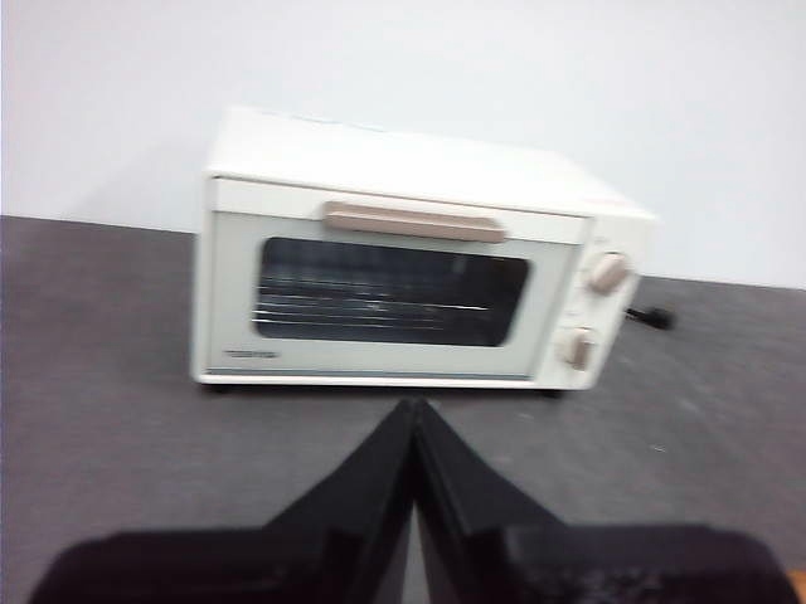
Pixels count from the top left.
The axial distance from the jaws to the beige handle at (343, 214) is 0.267 m.
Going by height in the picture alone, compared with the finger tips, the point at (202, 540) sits lower.
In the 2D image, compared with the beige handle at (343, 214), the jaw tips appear lower.
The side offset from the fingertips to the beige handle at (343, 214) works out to 0.047 m left.
